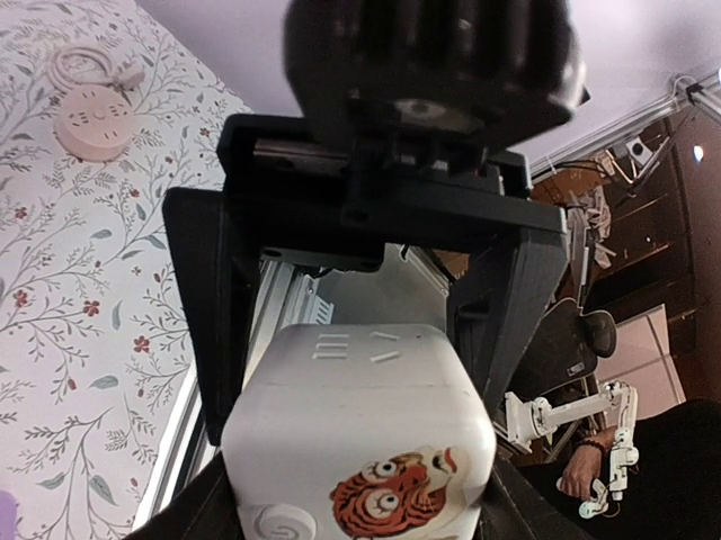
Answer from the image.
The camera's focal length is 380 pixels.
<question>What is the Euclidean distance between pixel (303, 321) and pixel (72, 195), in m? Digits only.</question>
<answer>0.35</answer>
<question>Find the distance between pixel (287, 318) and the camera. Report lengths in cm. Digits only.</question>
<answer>51</answer>
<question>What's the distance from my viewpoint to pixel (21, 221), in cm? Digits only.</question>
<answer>27</answer>
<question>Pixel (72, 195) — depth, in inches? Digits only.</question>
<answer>13</answer>
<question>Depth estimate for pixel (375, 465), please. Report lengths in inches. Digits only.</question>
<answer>3</answer>
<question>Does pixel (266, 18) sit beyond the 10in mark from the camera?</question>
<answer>yes</answer>
